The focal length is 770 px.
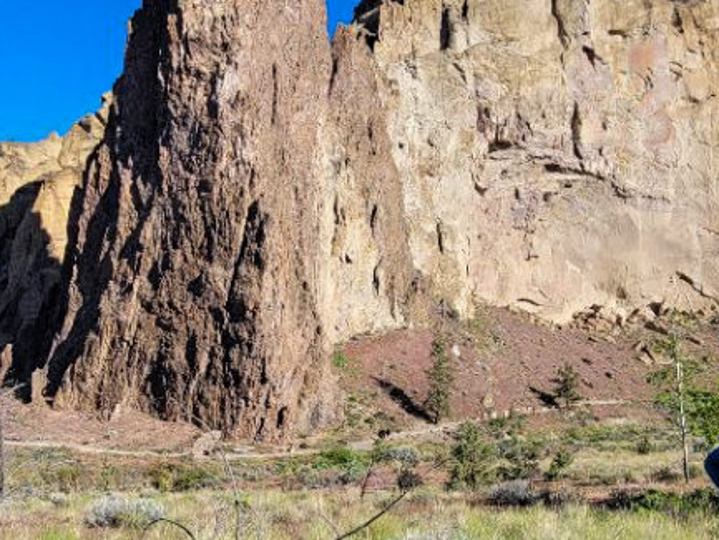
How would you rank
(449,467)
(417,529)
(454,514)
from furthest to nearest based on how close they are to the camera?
(449,467) > (454,514) > (417,529)

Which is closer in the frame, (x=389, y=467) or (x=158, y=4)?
(x=389, y=467)

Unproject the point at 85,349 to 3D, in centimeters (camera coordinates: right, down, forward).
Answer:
(-1389, 402, 3928)

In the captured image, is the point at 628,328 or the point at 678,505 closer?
the point at 678,505

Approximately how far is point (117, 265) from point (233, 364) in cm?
877

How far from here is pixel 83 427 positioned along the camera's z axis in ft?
119

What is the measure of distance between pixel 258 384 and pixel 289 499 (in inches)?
921

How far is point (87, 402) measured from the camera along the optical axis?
38255 millimetres

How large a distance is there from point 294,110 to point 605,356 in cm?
2967

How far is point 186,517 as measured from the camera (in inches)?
466

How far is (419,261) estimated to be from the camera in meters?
55.7

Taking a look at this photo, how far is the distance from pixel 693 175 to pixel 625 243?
30.8 ft

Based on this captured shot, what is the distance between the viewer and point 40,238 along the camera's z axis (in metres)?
60.3

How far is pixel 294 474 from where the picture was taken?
26054 millimetres

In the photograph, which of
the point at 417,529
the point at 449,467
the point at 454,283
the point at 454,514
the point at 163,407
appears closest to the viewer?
the point at 417,529

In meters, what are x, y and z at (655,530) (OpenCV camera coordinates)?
(3.23, 2.84, 8.32)

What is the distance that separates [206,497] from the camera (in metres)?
16.8

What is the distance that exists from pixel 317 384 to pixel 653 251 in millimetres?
37449

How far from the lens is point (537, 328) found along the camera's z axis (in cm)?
5802

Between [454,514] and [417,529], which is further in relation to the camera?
[454,514]

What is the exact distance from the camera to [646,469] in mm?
21970

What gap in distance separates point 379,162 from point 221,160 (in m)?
15.7

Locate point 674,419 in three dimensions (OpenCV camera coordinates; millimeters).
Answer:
(15799, 7448, 38017)
